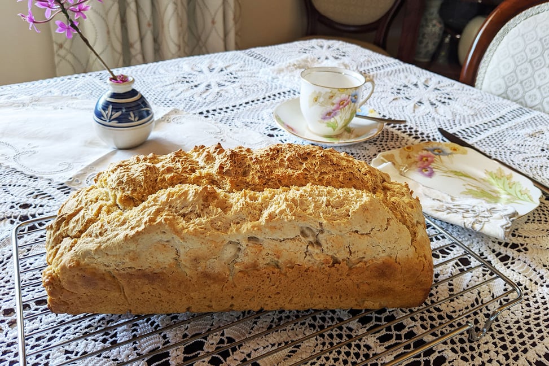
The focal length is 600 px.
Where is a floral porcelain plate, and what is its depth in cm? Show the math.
Position in the image: (461, 186)
Edges: (378, 155), (531, 211)
Apparent span = sqrt((531 - 378)**2 + (211 - 155)**2) = 163 px
True span ~ 17.3 cm
Distance from the camera = focal length * true span / apparent span = 600 * 17.3 / 163 = 63.7 cm
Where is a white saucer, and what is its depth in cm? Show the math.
Position in the image: (301, 130)
Edges: (274, 117), (377, 135)
Apparent span = sqrt((377 - 274)**2 + (135 - 117)**2) = 105 px
True span ~ 12.7 cm
Distance from the camera = focal length * true span / apparent span = 600 * 12.7 / 105 = 72.6 cm
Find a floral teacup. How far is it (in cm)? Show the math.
Position in the image: (331, 98)
Edges: (307, 126), (355, 71)
Apparent span = sqrt((355 - 307)**2 + (126 - 71)**2) = 73 px
True span ~ 8.5 cm
Distance from the camera = focal length * true span / apparent span = 600 * 8.5 / 73 = 69.9 cm
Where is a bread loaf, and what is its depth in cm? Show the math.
Position in the image: (240, 234)
Edges: (48, 240), (423, 231)
Apparent span = sqrt((423 - 48)**2 + (240 - 231)**2) = 375 px
True span ~ 29.8 cm
Distance from the camera = focal length * true span / apparent span = 600 * 29.8 / 375 = 47.7 cm
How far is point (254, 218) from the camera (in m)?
0.467
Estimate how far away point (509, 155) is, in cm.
71.7
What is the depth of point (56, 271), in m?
0.459
